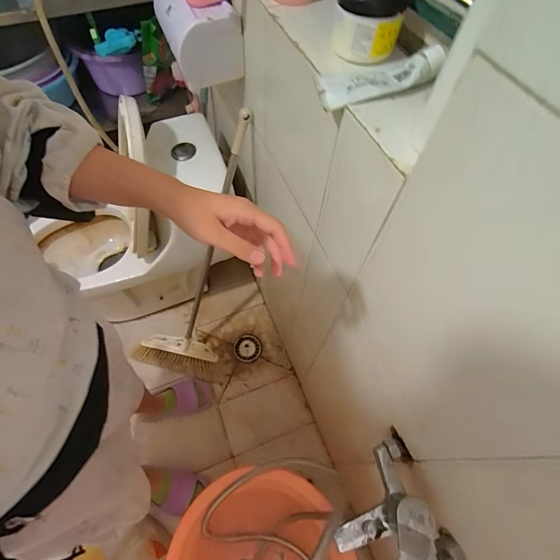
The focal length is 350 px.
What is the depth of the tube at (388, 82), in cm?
40.7
